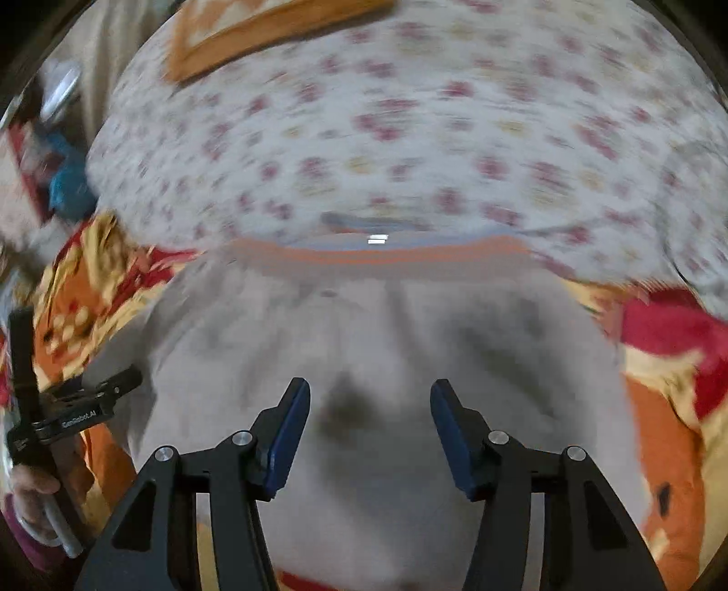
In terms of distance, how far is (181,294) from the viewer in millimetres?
245

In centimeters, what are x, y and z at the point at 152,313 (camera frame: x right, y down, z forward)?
(-22.4, 0.3, 22.6)

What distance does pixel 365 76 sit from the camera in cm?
24.7

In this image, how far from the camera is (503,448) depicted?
69 mm

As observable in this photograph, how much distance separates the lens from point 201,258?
0.912 feet

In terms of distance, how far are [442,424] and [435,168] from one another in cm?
25.2

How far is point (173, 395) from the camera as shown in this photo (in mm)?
176

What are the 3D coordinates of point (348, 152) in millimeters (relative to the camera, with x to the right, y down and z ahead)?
(-23, -177, 276)

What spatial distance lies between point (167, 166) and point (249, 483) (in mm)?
545

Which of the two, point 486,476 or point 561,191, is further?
point 561,191

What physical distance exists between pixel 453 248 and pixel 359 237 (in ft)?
0.321

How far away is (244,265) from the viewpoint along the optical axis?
275 millimetres

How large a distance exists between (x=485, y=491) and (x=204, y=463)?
8.1 centimetres

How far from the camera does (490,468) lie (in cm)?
6.6

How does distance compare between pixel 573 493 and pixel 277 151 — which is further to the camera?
pixel 277 151

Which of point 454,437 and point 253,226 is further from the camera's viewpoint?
point 253,226

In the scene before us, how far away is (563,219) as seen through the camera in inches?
9.20
